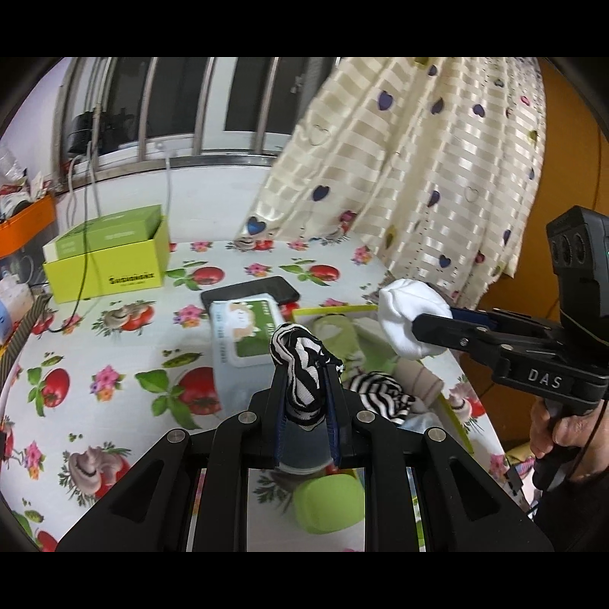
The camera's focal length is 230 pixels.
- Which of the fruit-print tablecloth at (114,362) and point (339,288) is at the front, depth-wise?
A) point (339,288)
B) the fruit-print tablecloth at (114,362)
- B
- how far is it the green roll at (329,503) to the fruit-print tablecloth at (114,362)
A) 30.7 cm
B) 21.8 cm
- A
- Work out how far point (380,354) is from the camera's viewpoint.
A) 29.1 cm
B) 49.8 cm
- A
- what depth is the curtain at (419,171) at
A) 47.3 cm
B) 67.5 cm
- A
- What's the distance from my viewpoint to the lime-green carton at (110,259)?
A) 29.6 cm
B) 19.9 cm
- A
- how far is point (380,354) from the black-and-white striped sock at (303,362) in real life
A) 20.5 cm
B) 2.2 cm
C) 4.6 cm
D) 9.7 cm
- A
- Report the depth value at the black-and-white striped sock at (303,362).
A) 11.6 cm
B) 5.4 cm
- A
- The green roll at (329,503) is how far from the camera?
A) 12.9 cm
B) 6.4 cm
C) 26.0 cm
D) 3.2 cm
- A
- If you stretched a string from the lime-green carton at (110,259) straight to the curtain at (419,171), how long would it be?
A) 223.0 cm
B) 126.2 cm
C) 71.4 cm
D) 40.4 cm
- C
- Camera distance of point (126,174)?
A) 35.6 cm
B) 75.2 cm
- A
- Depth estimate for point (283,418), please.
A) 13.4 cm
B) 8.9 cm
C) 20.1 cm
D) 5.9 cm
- B
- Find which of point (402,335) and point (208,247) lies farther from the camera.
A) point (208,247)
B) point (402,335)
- A
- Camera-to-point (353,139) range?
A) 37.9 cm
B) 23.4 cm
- A
